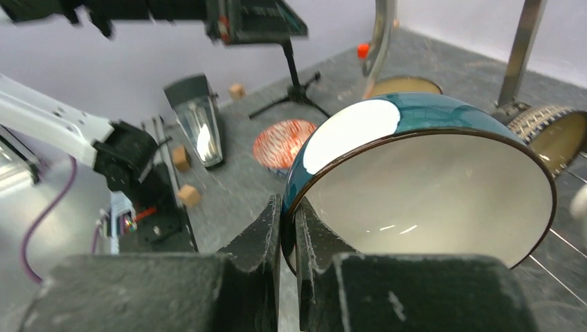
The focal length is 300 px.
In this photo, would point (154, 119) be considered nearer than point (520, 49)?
No

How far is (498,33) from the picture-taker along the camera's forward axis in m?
0.64

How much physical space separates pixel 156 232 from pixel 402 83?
1.632 feet

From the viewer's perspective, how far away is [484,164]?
144 mm

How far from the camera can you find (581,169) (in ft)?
1.33

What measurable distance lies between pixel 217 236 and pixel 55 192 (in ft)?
1.41

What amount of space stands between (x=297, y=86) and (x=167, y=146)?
316 millimetres

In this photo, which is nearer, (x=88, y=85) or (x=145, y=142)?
(x=145, y=142)

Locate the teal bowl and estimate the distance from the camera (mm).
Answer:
[429, 187], 168 mm

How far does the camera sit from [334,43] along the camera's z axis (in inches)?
34.10

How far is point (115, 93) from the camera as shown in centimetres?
68.7

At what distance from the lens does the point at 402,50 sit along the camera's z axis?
749 mm

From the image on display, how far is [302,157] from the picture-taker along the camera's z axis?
0.12 m

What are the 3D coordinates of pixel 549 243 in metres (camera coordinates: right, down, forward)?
(0.302, 0.090, 0.347)

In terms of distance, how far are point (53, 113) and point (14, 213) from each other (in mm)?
361

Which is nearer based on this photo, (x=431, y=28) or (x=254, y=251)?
(x=254, y=251)

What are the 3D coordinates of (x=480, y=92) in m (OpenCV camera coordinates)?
(0.362, -0.143, 0.569)

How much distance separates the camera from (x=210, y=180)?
55.8cm
